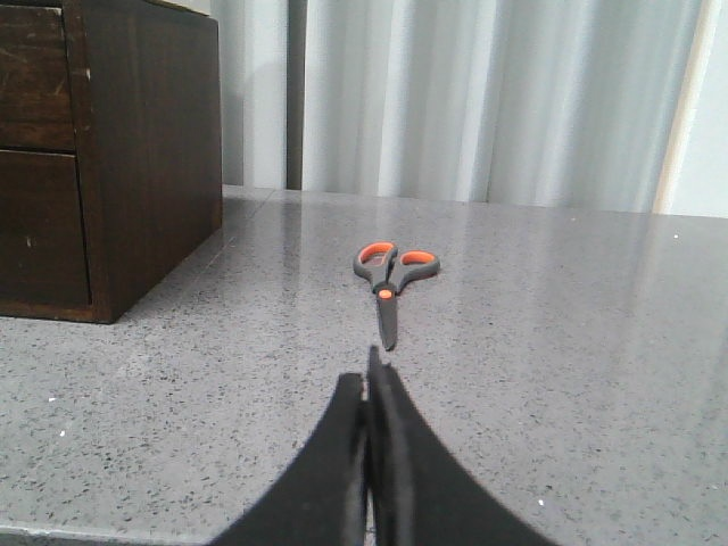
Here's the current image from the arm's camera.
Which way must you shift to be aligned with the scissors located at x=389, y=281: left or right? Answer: right
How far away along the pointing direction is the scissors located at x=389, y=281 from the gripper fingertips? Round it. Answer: 33 cm
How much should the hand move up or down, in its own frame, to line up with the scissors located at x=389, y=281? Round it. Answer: down 11 cm
